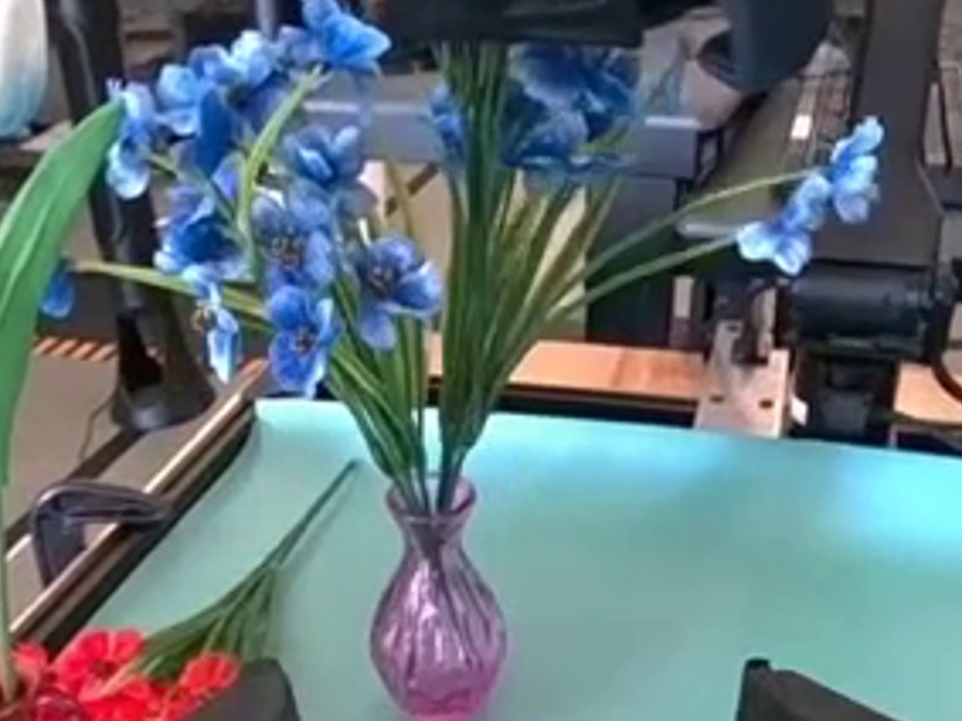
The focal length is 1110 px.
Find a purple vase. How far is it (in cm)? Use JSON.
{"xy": [440, 617], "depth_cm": 46.3}
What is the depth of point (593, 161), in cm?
37.0
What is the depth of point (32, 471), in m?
2.42
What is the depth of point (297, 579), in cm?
58.8
